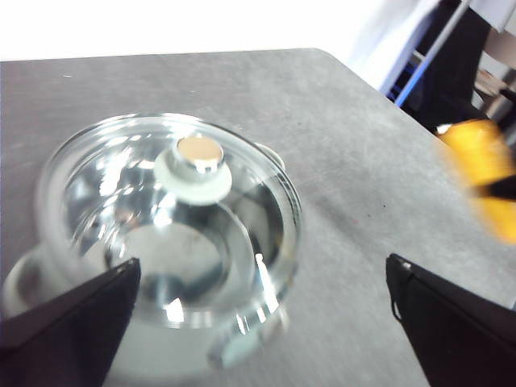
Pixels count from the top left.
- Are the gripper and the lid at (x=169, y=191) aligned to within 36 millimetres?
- no
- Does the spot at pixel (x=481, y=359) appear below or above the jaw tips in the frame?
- In the frame, the spot at pixel (x=481, y=359) is below the jaw tips.
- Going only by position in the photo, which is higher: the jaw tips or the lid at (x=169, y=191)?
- The lid at (x=169, y=191) is higher in the photo.
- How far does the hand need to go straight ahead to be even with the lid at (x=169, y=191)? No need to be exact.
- The axial distance from the jaws to the lid at (x=169, y=191) is 18 centimetres.
